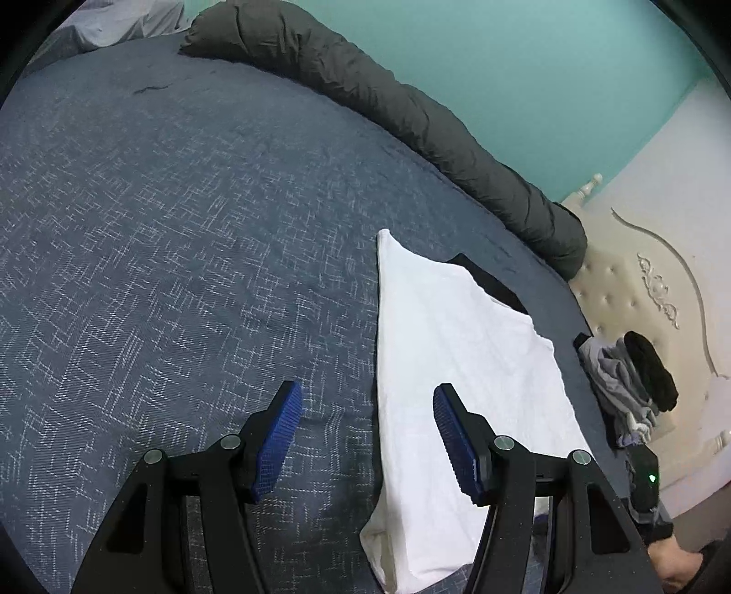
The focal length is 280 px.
1. Locate the rolled dark grey duvet and estimate the distance from the camera (cm). If something is missing from the image, reply 'unknown'.
column 389, row 100, 66 cm
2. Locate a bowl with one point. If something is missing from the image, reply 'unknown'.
unknown
3. Now find how far the spot at column 275, row 415 is from the spot at column 399, row 452. Give it in cm. Round it. Number only.
13
4. distance camera the folded white garment @ column 462, row 360
Give it in cm. Round it. Number only. If something is missing from the image, reply 'unknown'.
28
5. Find the depth of the dark blue bedspread @ column 182, row 255. Give it in cm. Round it. Number only. If something is missing from the image, reply 'unknown'.
17
6. What distance separates the spot at column 365, row 100 from the camera in cm? Round it. Number only.
64
